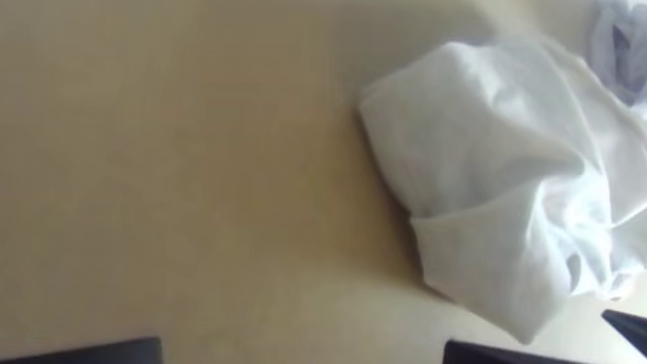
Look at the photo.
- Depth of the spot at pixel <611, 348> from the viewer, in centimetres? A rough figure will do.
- 41 cm
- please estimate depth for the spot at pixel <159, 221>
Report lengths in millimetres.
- 235 mm
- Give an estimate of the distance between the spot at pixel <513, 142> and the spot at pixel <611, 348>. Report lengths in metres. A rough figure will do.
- 0.29 m
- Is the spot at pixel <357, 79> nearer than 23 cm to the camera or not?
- no
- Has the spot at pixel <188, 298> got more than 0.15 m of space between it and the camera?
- yes
